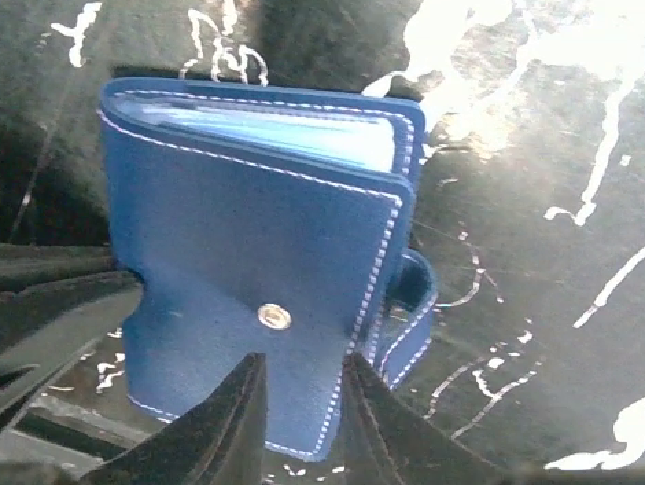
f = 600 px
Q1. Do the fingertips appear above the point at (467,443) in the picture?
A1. Yes.

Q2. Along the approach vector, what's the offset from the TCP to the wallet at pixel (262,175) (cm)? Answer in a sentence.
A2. Moving straight along its axis, the tool tip reaches the level of the wallet at pixel (262,175) after 2.7 cm.

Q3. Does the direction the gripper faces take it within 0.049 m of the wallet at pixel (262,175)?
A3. yes

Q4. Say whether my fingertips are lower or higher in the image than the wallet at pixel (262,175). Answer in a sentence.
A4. The fingertips are lower in the image.

